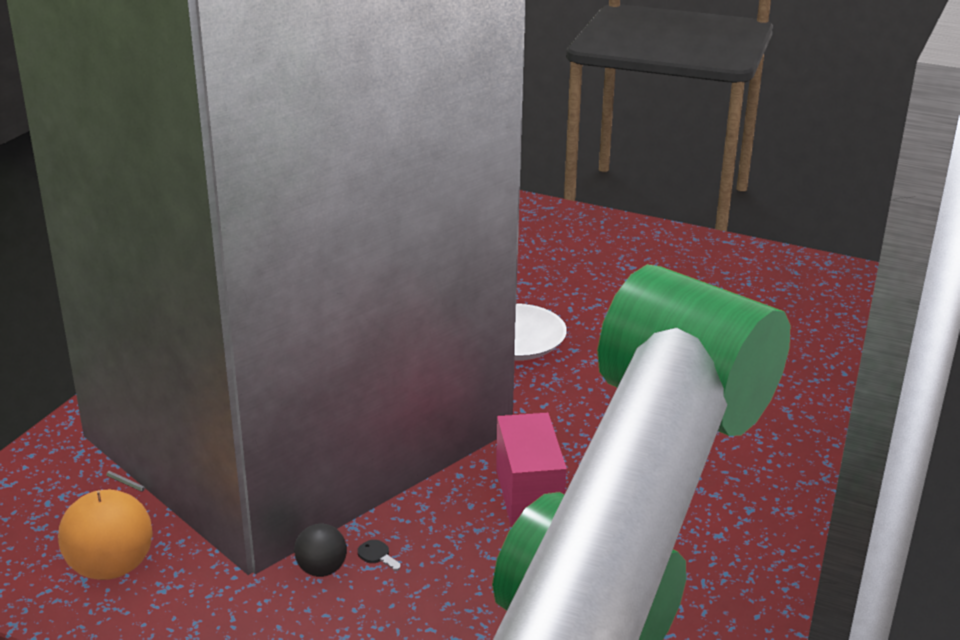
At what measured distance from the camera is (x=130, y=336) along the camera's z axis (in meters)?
1.096

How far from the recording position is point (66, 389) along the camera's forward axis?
258.4 centimetres

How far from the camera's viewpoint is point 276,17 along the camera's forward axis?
2.926ft

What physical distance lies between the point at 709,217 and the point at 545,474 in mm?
2279

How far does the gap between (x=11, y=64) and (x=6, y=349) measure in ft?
4.070

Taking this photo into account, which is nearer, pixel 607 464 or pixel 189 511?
pixel 607 464

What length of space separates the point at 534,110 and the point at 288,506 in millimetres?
2981

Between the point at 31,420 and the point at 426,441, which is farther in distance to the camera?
the point at 31,420

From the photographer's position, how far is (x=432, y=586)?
108.1 centimetres

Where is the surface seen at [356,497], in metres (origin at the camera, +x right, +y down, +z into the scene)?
(-0.110, 0.158, 1.147)

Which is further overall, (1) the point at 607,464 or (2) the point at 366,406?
(2) the point at 366,406

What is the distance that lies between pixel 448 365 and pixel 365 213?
0.663ft

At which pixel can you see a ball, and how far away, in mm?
[320,550], 1064 mm

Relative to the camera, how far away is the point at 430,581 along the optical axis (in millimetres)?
1086

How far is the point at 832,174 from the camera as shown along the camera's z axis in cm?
354.9

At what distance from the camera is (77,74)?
3.269ft

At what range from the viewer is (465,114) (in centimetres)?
106.1

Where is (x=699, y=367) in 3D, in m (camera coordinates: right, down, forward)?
(0.131, 0.028, 0.770)
